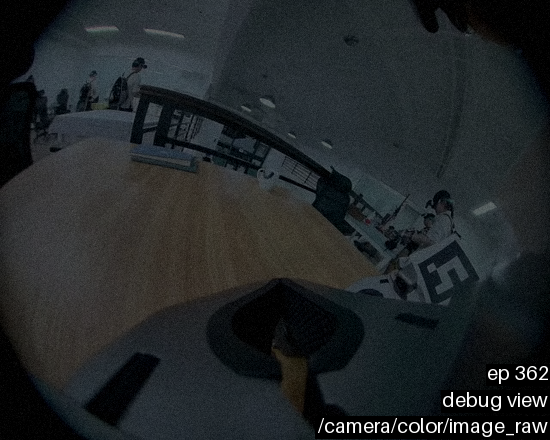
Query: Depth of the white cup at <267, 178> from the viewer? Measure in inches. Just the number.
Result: 22
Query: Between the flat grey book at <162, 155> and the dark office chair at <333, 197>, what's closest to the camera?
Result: flat grey book
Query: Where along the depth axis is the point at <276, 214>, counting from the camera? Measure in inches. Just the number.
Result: 17
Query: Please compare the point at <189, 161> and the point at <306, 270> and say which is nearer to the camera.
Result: point at <306, 270>
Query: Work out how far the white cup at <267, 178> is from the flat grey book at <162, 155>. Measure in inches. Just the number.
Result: 16
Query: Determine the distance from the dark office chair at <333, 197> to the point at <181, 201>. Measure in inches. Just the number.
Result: 45
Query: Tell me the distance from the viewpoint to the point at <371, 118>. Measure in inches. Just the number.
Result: 97
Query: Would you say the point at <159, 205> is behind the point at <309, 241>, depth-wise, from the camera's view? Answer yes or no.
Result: No
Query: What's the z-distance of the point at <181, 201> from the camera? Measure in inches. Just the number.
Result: 10
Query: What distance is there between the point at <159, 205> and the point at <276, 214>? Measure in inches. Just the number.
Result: 13
